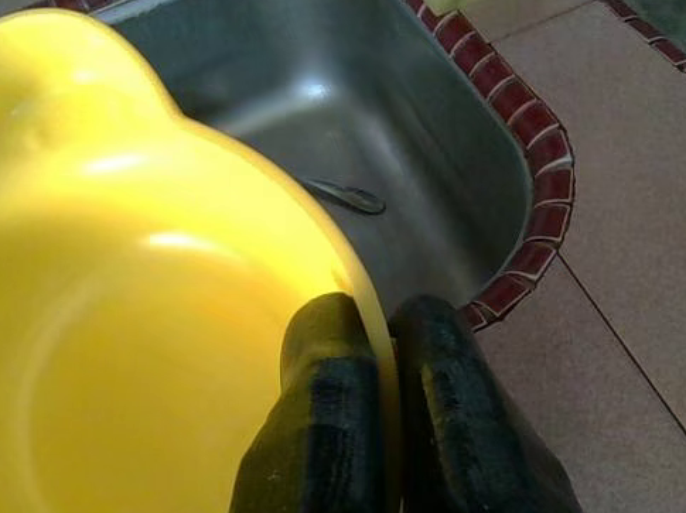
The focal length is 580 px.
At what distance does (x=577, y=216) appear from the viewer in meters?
0.239

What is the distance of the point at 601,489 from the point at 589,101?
0.172m

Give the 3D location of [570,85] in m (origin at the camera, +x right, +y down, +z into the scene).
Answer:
(0.107, -0.080, 0.275)

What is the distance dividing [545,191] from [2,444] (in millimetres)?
219

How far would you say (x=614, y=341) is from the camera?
0.210 meters

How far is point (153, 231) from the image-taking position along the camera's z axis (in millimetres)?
138

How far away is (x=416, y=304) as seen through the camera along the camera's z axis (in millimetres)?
86

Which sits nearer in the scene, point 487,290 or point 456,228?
point 487,290

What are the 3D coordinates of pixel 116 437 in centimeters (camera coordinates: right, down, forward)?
(-5.4, 4.3, 13.4)

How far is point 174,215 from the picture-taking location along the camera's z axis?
0.133m

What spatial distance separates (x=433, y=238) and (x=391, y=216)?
3.8cm

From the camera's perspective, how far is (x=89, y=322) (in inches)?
5.64

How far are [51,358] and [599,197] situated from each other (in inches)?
8.36

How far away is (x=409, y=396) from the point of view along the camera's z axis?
0.236 ft

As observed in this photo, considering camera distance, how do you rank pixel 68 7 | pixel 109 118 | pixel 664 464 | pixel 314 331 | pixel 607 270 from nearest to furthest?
1. pixel 314 331
2. pixel 109 118
3. pixel 664 464
4. pixel 607 270
5. pixel 68 7

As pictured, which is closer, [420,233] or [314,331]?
[314,331]

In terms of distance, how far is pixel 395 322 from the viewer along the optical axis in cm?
8.8
